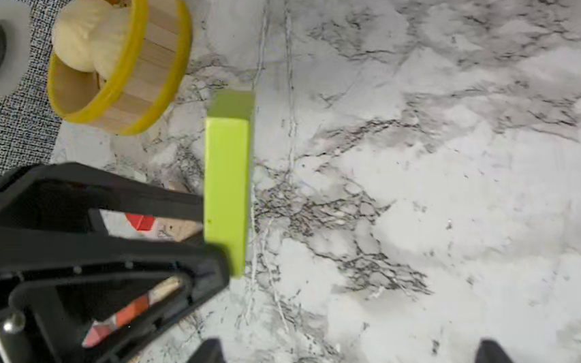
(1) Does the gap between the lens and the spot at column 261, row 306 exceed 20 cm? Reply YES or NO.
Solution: YES.
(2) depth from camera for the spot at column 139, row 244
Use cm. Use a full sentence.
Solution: From where the picture was taken, the spot at column 139, row 244 is about 17.6 cm away.
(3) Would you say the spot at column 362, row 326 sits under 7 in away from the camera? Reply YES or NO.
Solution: NO.
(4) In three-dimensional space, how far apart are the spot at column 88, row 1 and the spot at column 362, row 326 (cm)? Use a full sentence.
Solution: The real-world distance between the spot at column 88, row 1 and the spot at column 362, row 326 is approximately 42.6 cm.
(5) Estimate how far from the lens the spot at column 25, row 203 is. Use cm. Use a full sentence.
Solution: The estimated depth of the spot at column 25, row 203 from the camera is 19.7 cm.
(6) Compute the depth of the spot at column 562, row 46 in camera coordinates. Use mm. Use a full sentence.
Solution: The range from the camera to the spot at column 562, row 46 is 244 mm.
